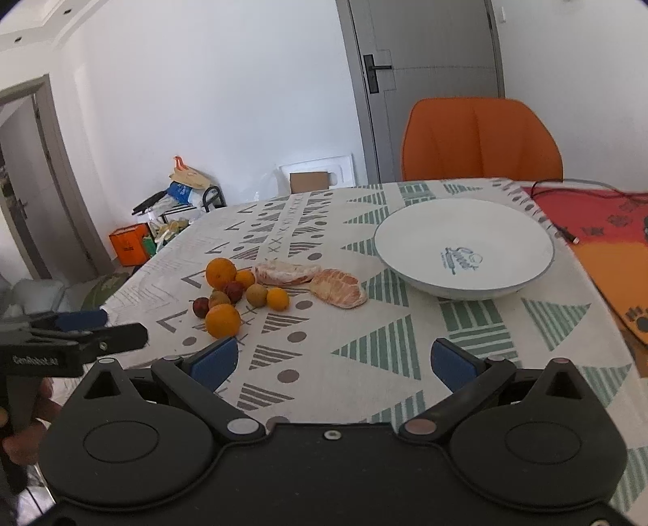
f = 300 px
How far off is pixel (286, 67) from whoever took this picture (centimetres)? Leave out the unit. 145.8
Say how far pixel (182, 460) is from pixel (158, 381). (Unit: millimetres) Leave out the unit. 38
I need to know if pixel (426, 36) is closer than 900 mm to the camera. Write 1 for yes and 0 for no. 0
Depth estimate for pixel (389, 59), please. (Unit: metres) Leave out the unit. 1.356
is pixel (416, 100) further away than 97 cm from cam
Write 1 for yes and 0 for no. 1
